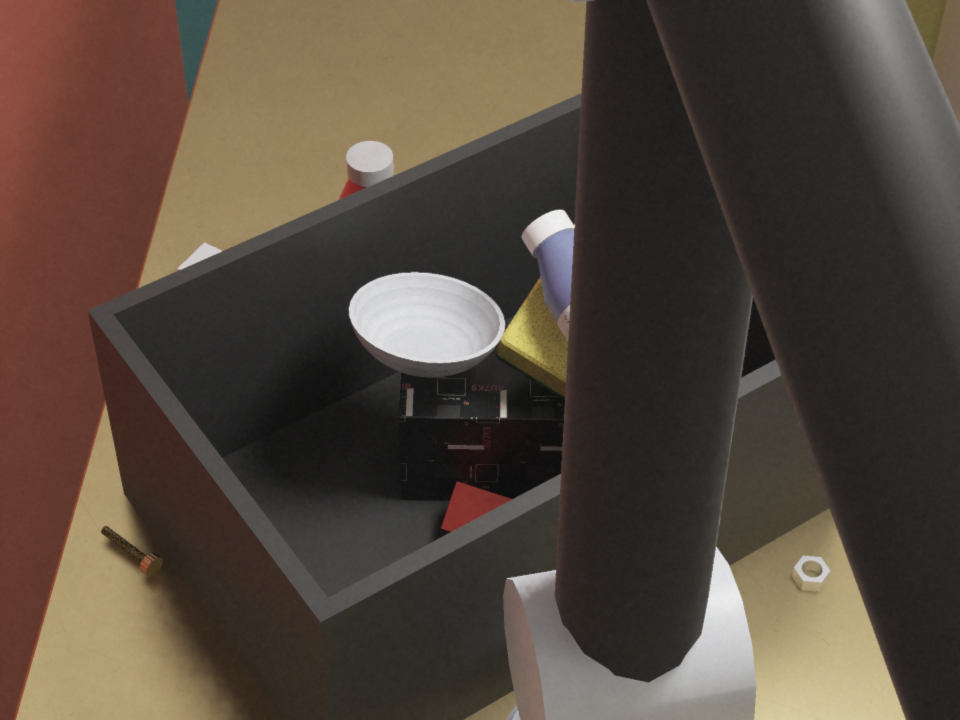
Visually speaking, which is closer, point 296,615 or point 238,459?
point 296,615

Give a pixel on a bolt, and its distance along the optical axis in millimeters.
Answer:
(146, 561), 1192 millimeters

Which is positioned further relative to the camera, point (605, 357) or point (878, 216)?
point (605, 357)

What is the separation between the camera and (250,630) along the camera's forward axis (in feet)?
3.637

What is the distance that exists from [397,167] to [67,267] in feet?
2.674

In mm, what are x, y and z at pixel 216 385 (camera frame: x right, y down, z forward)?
(-164, 16, 1211)

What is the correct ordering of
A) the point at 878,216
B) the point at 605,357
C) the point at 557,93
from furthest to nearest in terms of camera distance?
the point at 557,93
the point at 605,357
the point at 878,216

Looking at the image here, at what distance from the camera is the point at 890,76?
0.574 meters

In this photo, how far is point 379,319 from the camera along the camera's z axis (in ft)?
3.896

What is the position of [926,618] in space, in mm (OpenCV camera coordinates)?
(118, 68, 514)

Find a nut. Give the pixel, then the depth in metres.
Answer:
[812,566], 1.207 metres

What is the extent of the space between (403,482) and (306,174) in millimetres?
322

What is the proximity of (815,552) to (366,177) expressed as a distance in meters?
0.370

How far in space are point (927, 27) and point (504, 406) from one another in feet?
5.512

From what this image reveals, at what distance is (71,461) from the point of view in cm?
224.5

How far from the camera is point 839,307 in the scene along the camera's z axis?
54.9 centimetres

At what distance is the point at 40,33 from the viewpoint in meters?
1.996

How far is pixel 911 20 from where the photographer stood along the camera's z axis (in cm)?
60.7

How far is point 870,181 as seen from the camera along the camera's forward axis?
0.556 m
